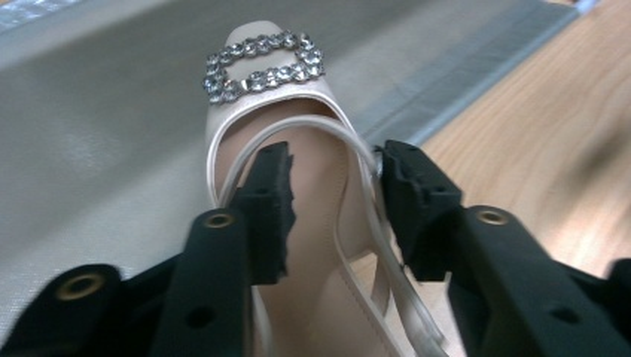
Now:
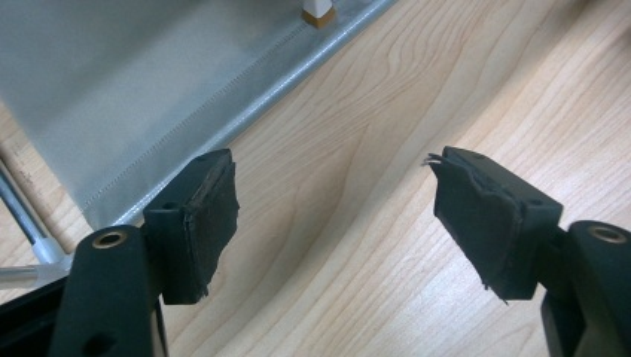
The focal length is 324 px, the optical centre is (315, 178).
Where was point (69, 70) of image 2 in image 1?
[35, 208]
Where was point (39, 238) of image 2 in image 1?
out of view
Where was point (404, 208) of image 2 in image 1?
out of view
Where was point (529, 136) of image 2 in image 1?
hidden
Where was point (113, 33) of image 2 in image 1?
[98, 167]
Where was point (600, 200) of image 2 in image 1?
out of view
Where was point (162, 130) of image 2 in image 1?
hidden
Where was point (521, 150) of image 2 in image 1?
hidden
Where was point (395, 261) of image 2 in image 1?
out of view
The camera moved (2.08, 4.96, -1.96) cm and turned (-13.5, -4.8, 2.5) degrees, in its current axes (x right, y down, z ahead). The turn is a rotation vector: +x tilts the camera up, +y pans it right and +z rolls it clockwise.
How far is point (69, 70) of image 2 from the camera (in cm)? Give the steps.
Match in image 1: (35, 208)
Lens distortion: small
Corrected for the turn = (35, 208) rotated by (13.5, 4.8, -2.5) degrees = (79, 143)
Parallax in y = 143 - 70 = 73 px
Pixels from centre = 143 - 178 = -35 px
Depth = (focal length * move down - pixels from centre * move ahead) / parallax = (324 * 4.96 - (-35) * (-1.96)) / 73 = (1607.04 - 68.6) / 73 = 1538.44 / 73 = 21.1 cm
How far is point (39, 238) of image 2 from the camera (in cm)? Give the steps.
Match in image 1: out of view, so can't triangulate
Depth by eye ≈ 17.6 cm
